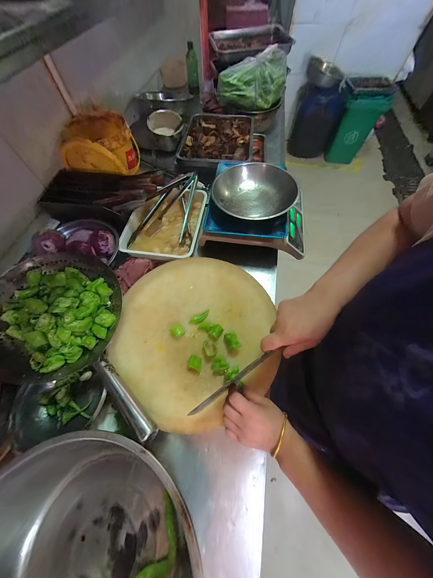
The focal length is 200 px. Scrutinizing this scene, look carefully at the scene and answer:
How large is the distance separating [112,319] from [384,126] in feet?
9.07

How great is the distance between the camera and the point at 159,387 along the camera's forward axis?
426 millimetres

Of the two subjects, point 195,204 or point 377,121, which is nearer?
point 195,204

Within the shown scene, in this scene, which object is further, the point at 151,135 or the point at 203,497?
the point at 151,135

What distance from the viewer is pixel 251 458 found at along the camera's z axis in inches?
16.31

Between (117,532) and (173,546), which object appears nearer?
(173,546)

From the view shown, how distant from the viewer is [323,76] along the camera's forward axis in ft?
4.96

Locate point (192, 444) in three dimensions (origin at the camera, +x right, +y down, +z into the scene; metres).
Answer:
(-0.052, 0.336, 0.425)

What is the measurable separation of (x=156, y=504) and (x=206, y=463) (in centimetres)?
11.5

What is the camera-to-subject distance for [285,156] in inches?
81.16

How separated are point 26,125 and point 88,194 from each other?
0.671 ft

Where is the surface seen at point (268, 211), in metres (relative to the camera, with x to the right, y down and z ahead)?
(0.159, -0.238, 0.602)

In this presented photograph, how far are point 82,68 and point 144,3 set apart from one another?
0.39 m

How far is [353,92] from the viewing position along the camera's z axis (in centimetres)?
153.9

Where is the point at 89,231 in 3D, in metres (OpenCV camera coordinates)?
(-0.398, -0.179, 0.616)

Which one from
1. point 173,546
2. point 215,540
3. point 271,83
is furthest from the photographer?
point 271,83

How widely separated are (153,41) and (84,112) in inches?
24.75

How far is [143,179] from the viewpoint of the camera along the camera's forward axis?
650 mm

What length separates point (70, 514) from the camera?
376mm

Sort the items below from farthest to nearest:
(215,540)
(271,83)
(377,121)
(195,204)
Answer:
(377,121), (271,83), (195,204), (215,540)

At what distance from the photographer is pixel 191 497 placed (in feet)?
1.25

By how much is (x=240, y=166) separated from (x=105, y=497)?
88.1cm

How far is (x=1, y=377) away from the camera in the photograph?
0.42 meters
